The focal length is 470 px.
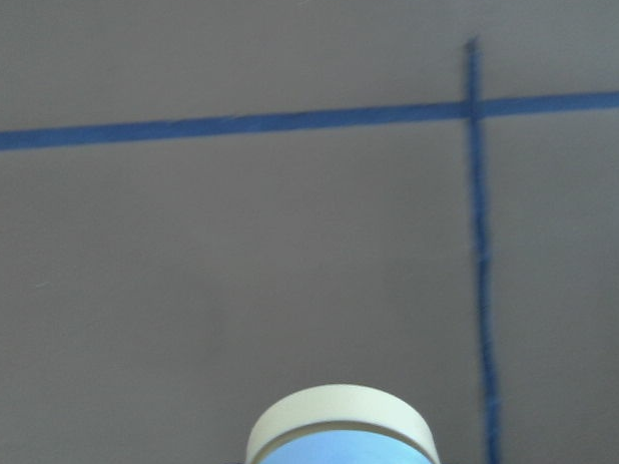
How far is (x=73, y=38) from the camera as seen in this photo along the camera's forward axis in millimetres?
266

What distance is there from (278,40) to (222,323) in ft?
0.557

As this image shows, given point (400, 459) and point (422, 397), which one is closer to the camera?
point (400, 459)

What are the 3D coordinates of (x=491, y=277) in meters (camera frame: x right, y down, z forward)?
(0.112, 0.028, 0.288)

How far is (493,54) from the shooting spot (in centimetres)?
29.0

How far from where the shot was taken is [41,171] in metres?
0.264

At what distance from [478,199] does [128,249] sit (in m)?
0.211

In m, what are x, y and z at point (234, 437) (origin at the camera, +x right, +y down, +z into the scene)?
(-0.044, 0.120, 0.271)

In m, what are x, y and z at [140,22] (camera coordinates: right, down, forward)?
(-0.098, -0.121, 0.270)

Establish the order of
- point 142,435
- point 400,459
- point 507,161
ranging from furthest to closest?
point 507,161, point 142,435, point 400,459

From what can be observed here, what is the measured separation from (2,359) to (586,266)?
0.353 m

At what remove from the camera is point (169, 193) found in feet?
0.887

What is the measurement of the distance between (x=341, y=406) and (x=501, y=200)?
20.7cm

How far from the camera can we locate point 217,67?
10.76 inches

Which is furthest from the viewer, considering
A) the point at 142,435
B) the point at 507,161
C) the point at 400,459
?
the point at 507,161

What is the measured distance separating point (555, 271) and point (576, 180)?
0.059 meters

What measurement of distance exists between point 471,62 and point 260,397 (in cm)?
23.9

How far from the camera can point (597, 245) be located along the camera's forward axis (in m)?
0.296

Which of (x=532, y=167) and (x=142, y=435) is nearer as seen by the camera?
(x=142, y=435)

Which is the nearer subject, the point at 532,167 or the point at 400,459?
the point at 400,459

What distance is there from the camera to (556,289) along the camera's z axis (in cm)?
29.2

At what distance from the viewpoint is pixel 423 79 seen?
0.285 meters

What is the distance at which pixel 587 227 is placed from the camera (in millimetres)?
295
